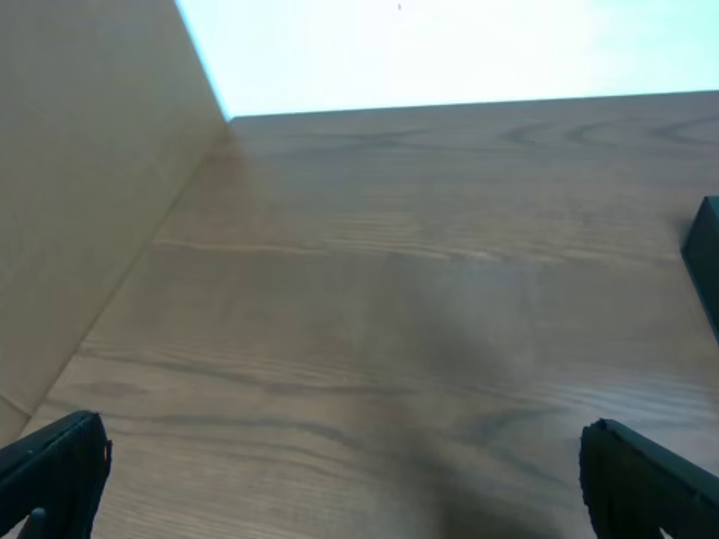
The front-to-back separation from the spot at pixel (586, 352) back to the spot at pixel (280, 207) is 9.8 inches.
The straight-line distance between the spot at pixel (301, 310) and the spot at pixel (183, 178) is 14.8 inches.
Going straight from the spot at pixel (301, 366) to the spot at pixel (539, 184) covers 15.4 inches.
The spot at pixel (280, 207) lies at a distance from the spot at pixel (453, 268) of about 11.3 inches.
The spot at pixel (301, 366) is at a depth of 21.1 inches.
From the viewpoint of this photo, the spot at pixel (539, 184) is 25.7 inches away.
